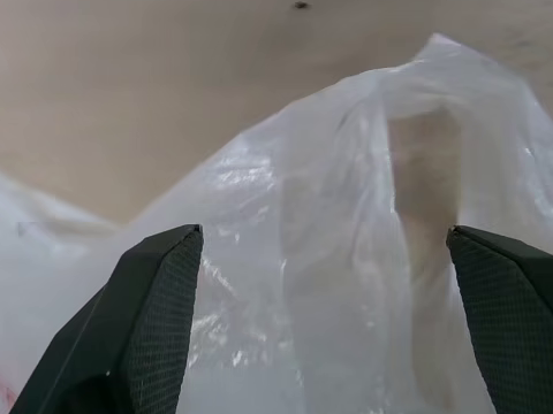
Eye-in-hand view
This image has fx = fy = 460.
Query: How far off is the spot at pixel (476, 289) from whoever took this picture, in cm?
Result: Looks like 8.9 centimetres.
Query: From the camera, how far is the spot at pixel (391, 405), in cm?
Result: Looks like 10.4 centimetres.
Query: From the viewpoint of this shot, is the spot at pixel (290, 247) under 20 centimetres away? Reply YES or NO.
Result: YES
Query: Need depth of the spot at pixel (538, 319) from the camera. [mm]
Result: Roughly 68 millimetres from the viewpoint.
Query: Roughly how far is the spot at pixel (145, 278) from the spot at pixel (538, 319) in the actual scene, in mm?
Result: About 61 millimetres.
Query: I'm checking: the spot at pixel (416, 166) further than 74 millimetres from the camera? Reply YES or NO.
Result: YES
